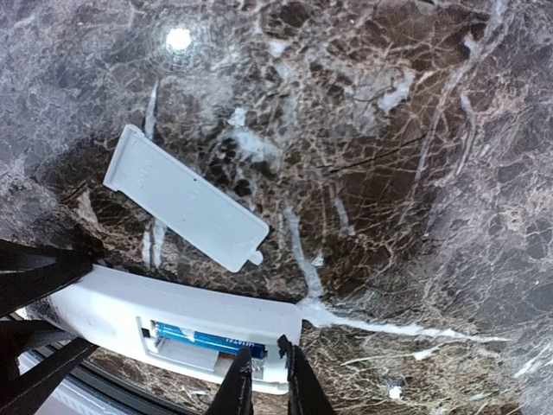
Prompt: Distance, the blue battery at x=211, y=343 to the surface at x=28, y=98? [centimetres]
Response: 13.4 cm.

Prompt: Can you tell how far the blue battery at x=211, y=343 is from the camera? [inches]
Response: 3.9 in.

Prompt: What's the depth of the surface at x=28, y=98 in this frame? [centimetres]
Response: 9.9 cm.

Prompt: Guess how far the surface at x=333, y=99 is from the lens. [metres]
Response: 0.081 m.

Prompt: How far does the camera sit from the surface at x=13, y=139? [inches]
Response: 4.2 in.

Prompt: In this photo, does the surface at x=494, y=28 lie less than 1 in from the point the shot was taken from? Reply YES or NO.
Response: NO.

